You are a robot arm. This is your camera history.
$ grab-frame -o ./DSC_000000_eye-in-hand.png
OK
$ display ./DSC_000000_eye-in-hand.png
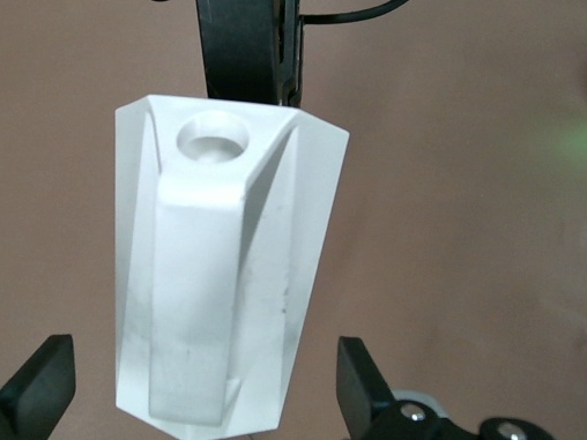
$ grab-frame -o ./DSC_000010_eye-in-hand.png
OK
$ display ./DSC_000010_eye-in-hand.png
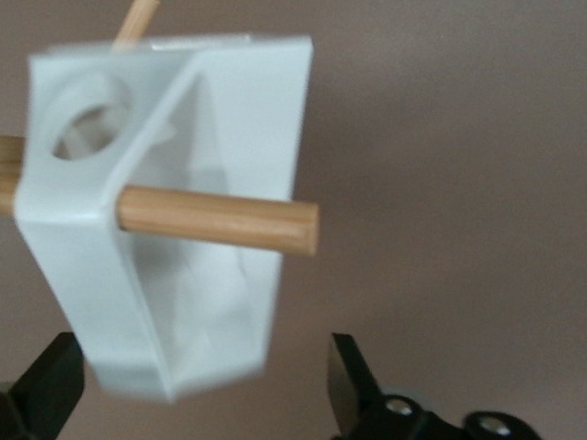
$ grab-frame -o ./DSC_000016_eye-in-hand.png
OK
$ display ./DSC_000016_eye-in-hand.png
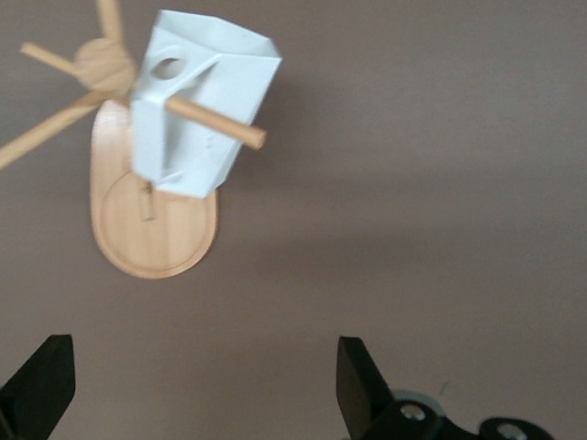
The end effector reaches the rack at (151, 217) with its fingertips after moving 8.2 cm to the left, 0.7 cm up and 33.6 cm forward.
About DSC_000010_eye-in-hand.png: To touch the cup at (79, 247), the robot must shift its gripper 2.0 cm to the left, 5.8 cm up and 7.0 cm back.
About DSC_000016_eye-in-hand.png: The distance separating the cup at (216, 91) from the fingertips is 14.1 cm.
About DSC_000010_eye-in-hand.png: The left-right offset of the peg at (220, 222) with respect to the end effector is 0.8 cm to the right.
